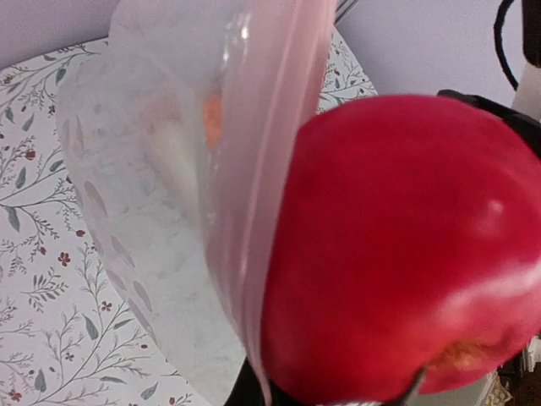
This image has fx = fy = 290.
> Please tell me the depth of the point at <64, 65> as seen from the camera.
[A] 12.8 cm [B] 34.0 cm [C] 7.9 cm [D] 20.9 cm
[B] 34.0 cm
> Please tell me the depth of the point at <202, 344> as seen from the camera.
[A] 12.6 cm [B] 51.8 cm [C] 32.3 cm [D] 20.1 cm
[C] 32.3 cm
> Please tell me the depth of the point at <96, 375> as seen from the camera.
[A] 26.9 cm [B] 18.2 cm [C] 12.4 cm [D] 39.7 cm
[A] 26.9 cm
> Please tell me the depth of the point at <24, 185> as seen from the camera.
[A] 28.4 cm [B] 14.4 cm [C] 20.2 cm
[A] 28.4 cm
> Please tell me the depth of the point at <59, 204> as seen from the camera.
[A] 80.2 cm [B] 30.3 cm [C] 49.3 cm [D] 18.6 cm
[B] 30.3 cm
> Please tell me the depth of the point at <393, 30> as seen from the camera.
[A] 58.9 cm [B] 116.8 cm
[A] 58.9 cm
